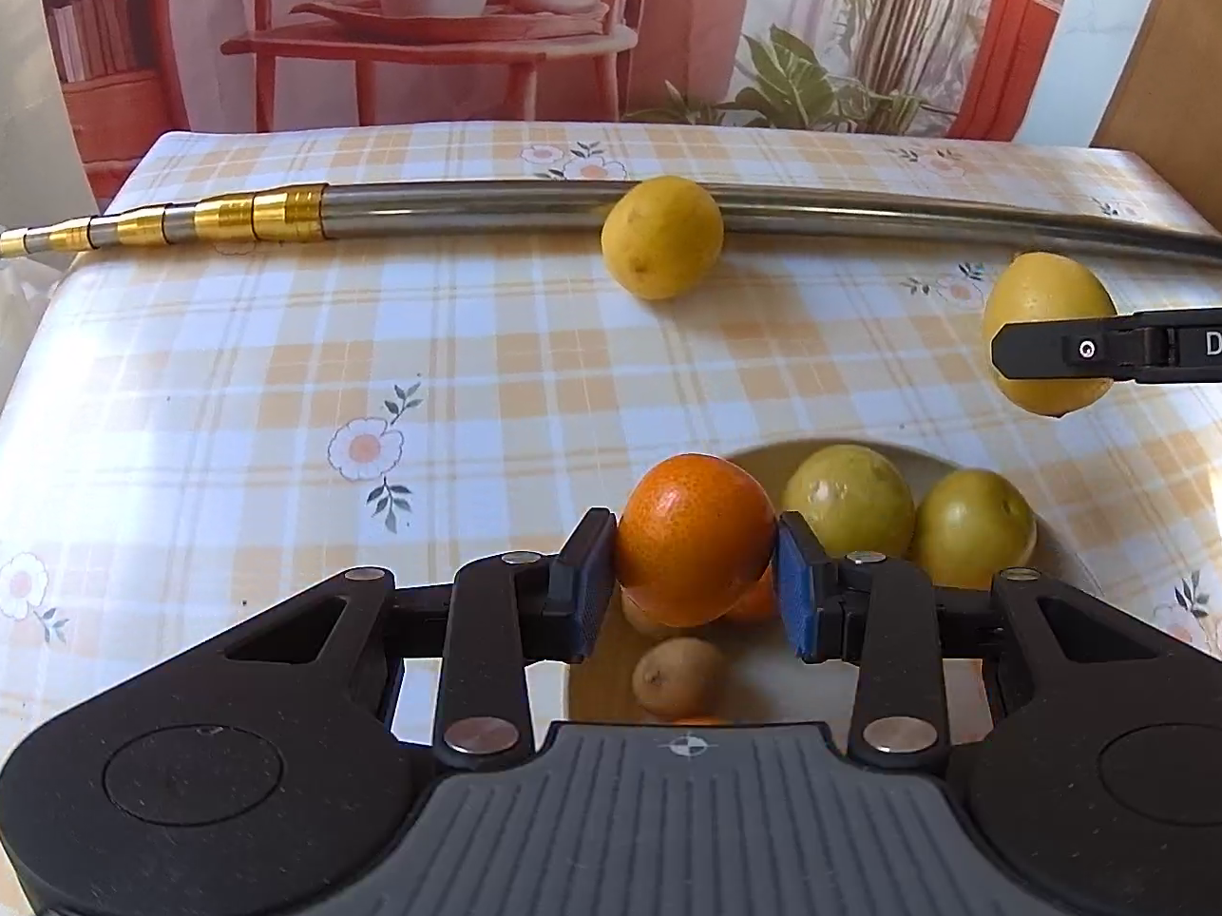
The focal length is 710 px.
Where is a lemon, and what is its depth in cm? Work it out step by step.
Position in the image: (663, 236)
Opposite edges: (618, 282), (707, 193)
Size in pixels = √((707 - 618)² + (282 - 193)²) = 126 px
Real size ≈ 5.9 cm
Depth = focal length · real size / size in pixels = 710 · 5.9 / 126 = 33.2 cm
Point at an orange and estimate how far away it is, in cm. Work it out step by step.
Position in the image: (700, 523)
Opposite edges: (630, 598), (752, 477)
Size in pixels = √((752 - 630)² + (598 - 477)²) = 172 px
Real size ≈ 3.6 cm
Depth = focal length · real size / size in pixels = 710 · 3.6 / 172 = 14.9 cm
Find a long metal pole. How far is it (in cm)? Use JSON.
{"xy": [500, 205], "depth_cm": 34.7}
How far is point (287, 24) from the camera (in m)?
0.616
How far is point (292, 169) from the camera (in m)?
0.387
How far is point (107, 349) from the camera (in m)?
0.263
